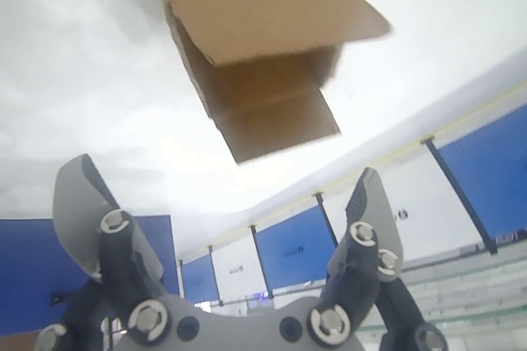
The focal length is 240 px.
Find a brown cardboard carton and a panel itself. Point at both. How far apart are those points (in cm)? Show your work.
Brown cardboard carton: at (262, 0), depth ≈ 9.4 cm
Panel itself: at (295, 249), depth ≈ 364.2 cm
Gap across the image ≈ 160.6 cm
Depth gap = 364.2 - 9.4 = 354.8 cm
Total distance = √(gap across the image² + depth gap²) = √(160.6² + 354.8²) = 389.5 cm
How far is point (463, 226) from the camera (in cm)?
226.2
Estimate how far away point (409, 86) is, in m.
0.335
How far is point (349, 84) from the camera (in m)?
0.299
